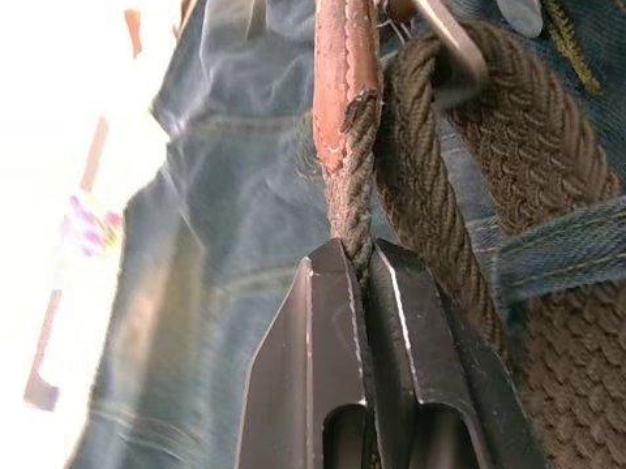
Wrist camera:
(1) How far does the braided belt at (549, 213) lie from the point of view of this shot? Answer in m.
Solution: 0.104 m
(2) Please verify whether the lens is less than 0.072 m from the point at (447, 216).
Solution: No
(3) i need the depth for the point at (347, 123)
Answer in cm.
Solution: 9.0 cm
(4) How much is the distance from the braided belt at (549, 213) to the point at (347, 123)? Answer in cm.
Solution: 4.7 cm
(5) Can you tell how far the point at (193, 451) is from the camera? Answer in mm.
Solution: 262 mm
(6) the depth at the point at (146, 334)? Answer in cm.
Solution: 35.6 cm
